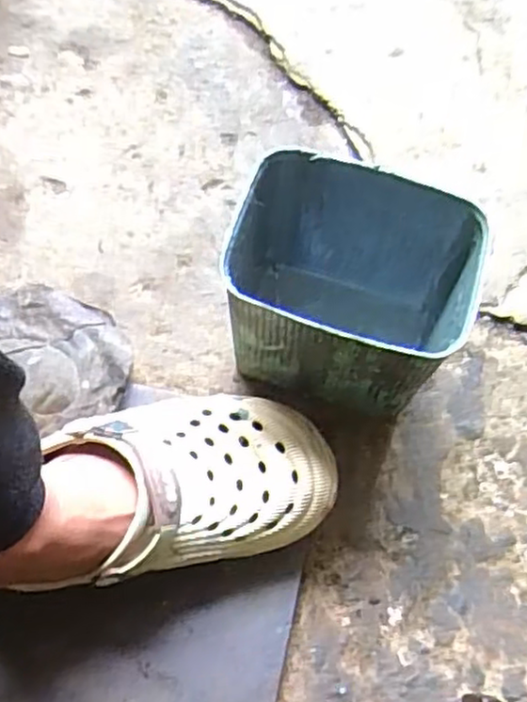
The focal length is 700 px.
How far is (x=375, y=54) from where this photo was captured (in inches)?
28.31

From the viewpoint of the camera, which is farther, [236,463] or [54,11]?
[54,11]

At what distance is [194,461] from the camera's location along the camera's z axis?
481 mm

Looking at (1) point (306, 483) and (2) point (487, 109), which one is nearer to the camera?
(1) point (306, 483)

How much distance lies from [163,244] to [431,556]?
35.3cm

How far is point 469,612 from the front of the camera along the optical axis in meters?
0.512

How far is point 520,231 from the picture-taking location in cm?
63.9

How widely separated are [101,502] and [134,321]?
20.7cm

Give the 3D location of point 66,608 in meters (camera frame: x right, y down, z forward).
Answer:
(-0.144, 0.189, 0.493)

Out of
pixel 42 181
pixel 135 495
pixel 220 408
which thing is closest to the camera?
pixel 135 495

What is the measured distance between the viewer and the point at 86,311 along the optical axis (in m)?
0.603

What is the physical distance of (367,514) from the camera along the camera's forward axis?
53.8 centimetres

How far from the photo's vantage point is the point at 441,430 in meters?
0.571

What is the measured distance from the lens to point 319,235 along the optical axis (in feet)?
1.801

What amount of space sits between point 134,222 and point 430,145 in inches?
11.28

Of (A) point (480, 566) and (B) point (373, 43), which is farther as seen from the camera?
(B) point (373, 43)

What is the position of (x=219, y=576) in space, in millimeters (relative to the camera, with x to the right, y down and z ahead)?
(-32, 167, 501)

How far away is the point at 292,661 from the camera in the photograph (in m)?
0.489

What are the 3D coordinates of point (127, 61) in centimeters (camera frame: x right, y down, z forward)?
(-13.8, -28.9, 72.9)

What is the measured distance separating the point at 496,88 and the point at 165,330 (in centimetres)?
40.2

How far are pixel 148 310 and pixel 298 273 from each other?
5.29 inches

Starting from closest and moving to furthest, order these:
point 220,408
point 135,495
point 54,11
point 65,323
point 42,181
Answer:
1. point 135,495
2. point 220,408
3. point 65,323
4. point 42,181
5. point 54,11

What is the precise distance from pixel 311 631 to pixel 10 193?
471 mm
